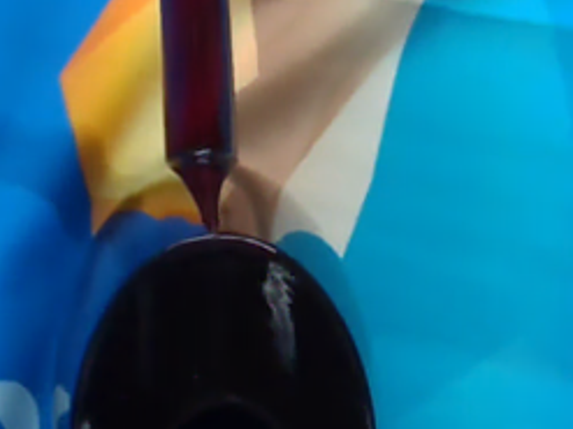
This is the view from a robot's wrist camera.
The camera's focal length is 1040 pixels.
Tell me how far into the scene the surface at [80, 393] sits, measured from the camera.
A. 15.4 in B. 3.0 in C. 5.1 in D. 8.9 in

D

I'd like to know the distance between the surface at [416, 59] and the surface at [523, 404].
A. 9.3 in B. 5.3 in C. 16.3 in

B

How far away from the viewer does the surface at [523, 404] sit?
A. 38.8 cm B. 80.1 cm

A

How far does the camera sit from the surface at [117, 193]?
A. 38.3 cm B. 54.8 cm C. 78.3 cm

A

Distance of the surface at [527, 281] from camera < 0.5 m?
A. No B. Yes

B

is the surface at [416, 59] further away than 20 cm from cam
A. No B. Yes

B

